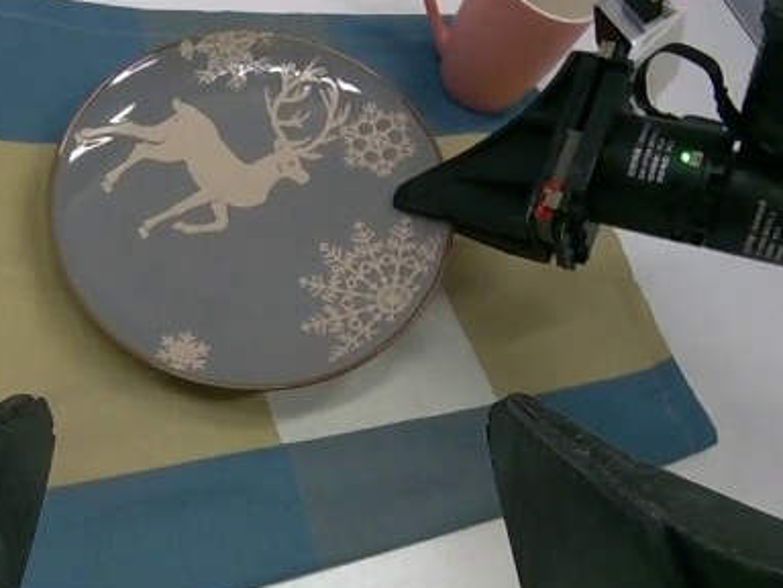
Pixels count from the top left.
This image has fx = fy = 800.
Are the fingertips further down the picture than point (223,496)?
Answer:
no
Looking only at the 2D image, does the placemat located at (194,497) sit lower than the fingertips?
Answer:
yes
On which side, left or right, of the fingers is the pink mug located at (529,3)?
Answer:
right
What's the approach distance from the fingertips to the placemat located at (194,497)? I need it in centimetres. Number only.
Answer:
9.2
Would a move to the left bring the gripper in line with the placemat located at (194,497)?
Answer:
yes
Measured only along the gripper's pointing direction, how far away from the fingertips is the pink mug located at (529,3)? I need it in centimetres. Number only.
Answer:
37.4
